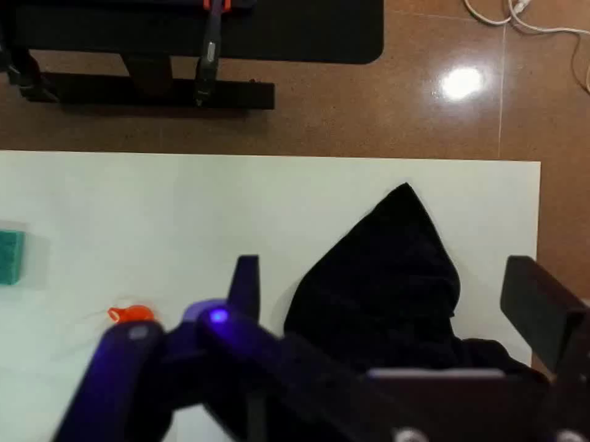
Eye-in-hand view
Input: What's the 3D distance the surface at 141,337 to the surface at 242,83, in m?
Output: Approximately 1.319 m.
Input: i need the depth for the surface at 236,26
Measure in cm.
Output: Approximately 52.0 cm.
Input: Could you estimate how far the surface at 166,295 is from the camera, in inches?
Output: Approximately 22.4 in.
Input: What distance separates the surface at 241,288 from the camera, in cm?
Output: Approximately 13.1 cm.
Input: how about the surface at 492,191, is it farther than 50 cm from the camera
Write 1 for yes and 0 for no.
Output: 1
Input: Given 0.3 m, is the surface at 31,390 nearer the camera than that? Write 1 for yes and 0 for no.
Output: 0
